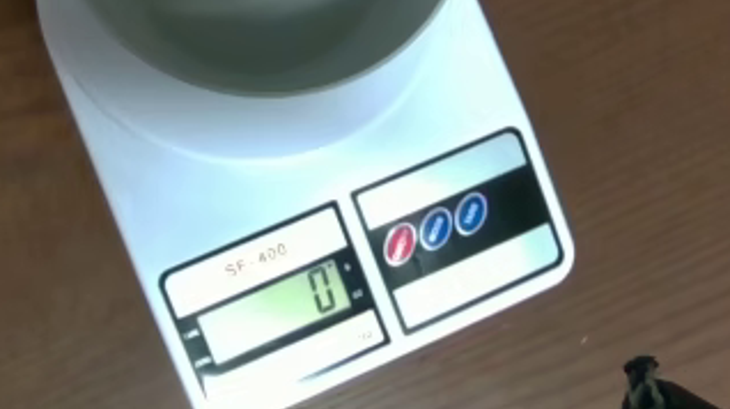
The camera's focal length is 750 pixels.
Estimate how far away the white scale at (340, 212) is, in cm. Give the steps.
Real size ~ 15.0 cm
Edge pixels: (105, 188), (491, 34)
Size in pixels = sqrt((491 - 105)**2 + (188 - 34)**2) = 416 px
Depth = focal length * real size / size in pixels = 750 * 15.0 / 416 = 27.0 cm
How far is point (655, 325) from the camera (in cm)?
29.6
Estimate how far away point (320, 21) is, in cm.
24.6
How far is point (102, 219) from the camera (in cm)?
27.6
